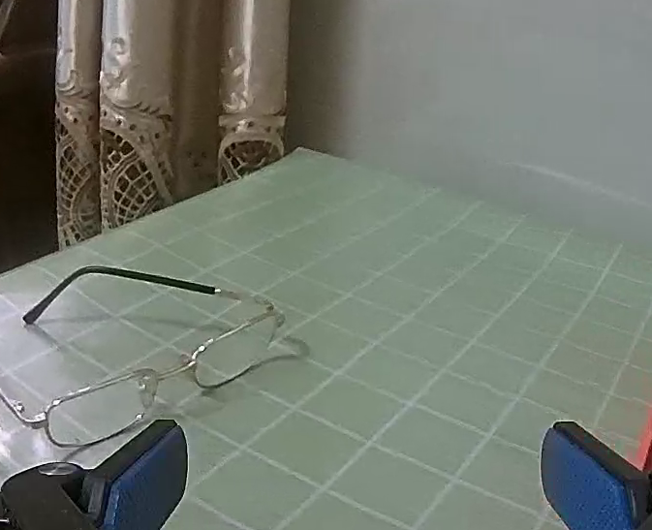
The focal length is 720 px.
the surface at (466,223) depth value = 20 inches
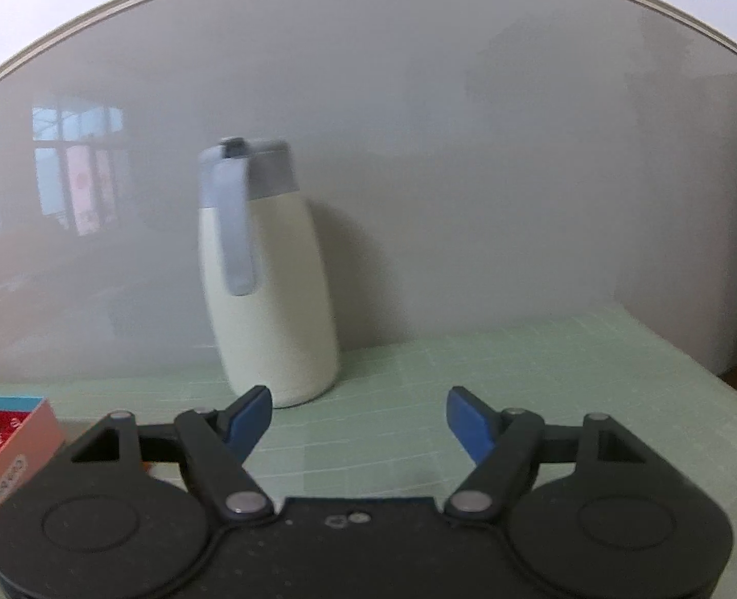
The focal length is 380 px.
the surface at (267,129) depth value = 16 inches
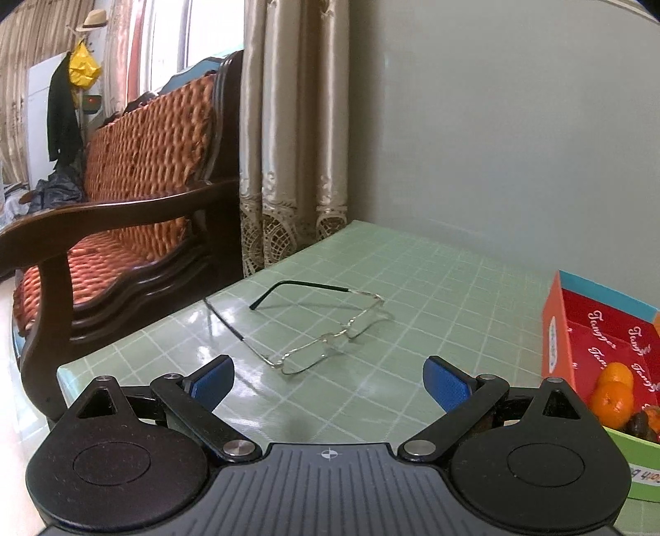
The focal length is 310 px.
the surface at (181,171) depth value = 25 inches
